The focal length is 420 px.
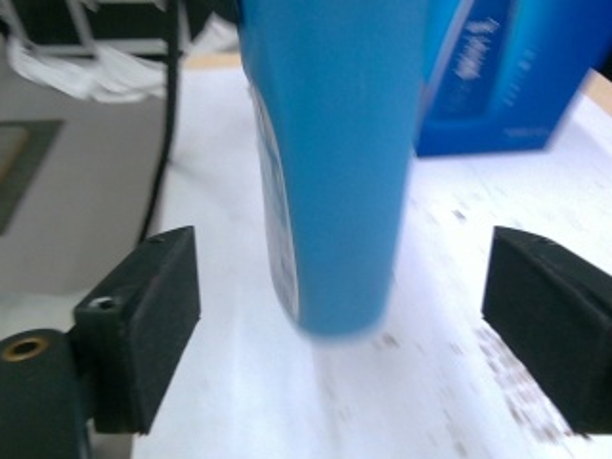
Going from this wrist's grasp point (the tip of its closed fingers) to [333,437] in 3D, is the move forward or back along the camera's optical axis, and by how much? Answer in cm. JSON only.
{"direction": "forward", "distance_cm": 12.6}

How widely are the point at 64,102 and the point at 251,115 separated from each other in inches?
60.70

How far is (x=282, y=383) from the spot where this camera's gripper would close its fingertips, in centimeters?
17.4

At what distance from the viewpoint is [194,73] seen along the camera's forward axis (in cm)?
53.1

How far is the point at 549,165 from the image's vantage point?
41.8 centimetres

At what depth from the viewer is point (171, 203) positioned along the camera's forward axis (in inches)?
14.44

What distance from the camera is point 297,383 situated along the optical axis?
26.0 centimetres

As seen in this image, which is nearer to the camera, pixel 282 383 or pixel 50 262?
pixel 282 383

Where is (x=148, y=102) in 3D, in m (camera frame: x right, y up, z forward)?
(-0.637, 0.514, 1.671)

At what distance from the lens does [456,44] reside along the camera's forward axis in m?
0.34

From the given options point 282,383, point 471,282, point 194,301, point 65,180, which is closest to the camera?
point 194,301

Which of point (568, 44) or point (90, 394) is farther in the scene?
point (568, 44)

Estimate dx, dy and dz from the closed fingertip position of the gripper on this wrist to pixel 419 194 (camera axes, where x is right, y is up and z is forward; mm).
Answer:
(96, 39, 270)

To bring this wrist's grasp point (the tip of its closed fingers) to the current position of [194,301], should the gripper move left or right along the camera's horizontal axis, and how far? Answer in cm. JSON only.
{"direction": "left", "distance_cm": 3.4}

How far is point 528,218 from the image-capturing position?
36.4 centimetres

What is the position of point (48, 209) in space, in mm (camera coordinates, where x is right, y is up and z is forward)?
(-775, 61, 1241)

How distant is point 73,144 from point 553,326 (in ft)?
5.47

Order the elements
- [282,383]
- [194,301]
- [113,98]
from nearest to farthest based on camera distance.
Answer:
[194,301] < [282,383] < [113,98]

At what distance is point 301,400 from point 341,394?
2.5 centimetres

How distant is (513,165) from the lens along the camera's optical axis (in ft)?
1.36

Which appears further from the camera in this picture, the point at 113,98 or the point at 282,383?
the point at 113,98

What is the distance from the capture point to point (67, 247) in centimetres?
114.7

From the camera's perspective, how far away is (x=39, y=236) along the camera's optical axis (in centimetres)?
117.1

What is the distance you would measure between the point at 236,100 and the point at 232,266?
24.7 cm

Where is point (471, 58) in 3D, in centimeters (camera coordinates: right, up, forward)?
(13.8, 14.3, 34.6)

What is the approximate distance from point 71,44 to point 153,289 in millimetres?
2023
